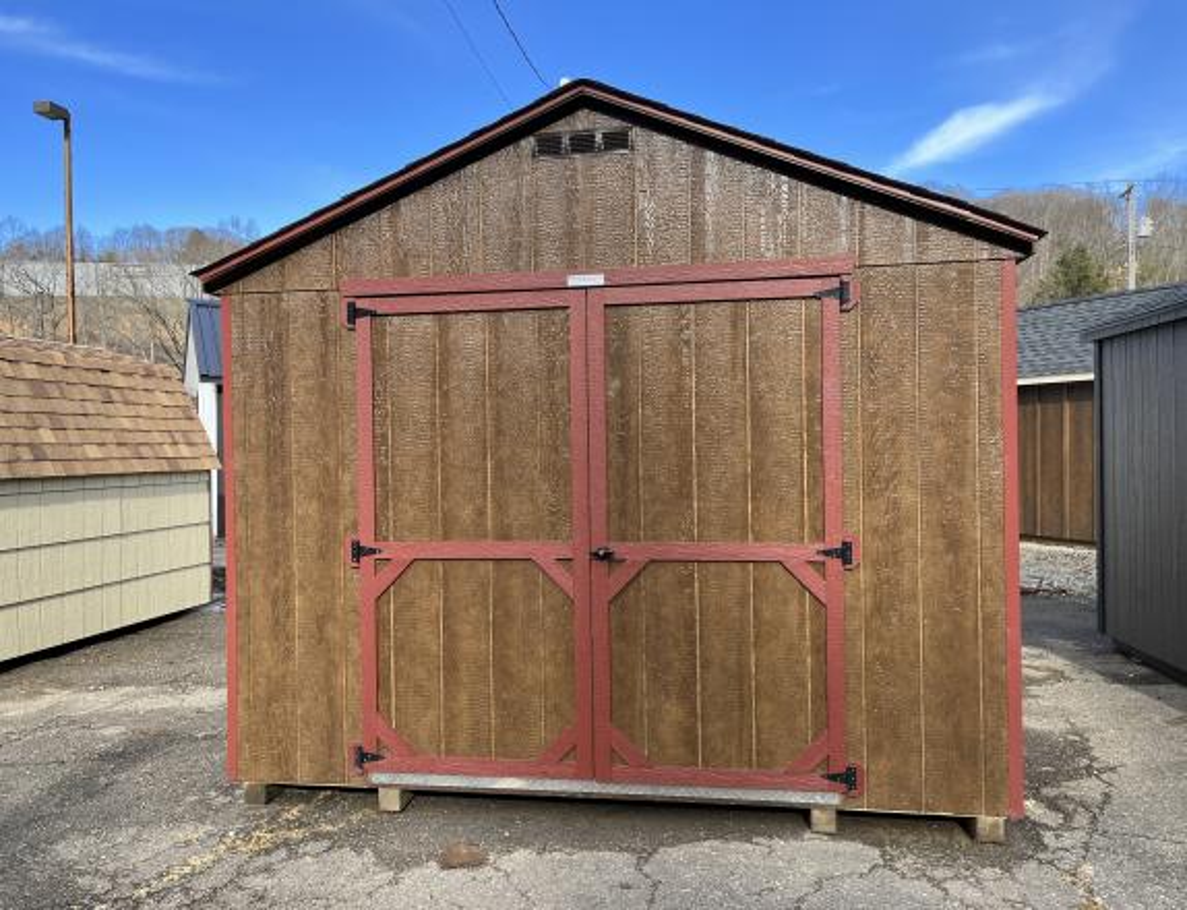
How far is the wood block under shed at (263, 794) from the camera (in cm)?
409.0
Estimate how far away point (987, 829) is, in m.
3.559
